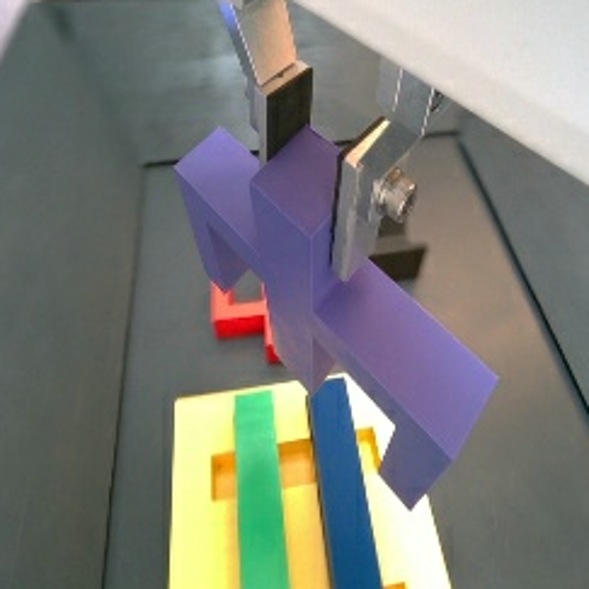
> distance camera pixel <139, 18>
In inches, please. No need to be exact. Just the number.
23
> Is the camera closer to pixel <112, 88> than to pixel <449, 401>? Yes or no?
No
> Find the real distance, not the image one, between pixel <49, 398> and pixel <59, 272>. In inches, please. No need to be exact. Just the number.
5
> Check: pixel <49, 398> nearer than 8 inches to camera? Yes or no?
No
